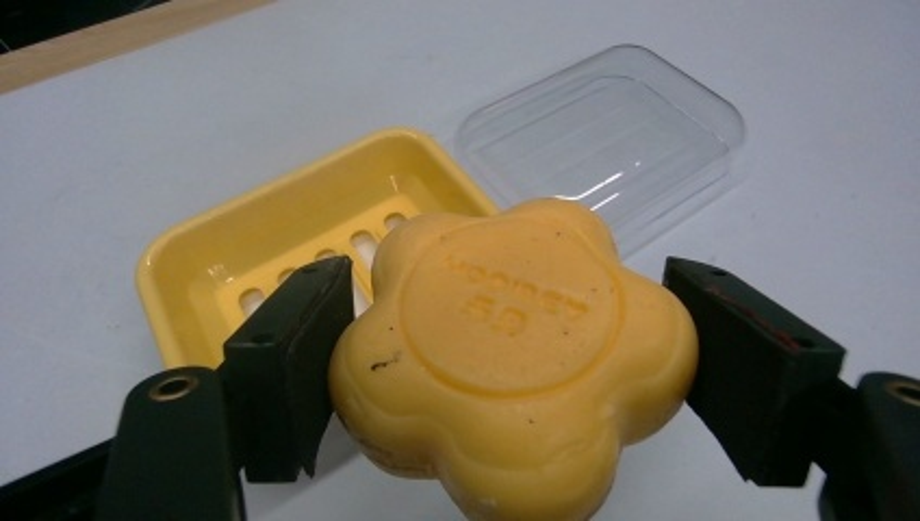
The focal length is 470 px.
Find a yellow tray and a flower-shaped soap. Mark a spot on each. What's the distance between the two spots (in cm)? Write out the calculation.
Yellow tray: at (326, 211), depth ~ 21.0 cm
Flower-shaped soap: at (513, 365), depth ~ 6.3 cm
Gap across the image ~ 7.6 cm
Depth gap = 21.0 - 6.3 = 14.7 cm
Total distance = sqrt(gap across the image**2 + depth gap**2) = sqrt(7.6**2 + 14.7**2) = 16.5 cm
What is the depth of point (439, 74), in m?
0.285
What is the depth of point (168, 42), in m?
0.310
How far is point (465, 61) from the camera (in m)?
0.291
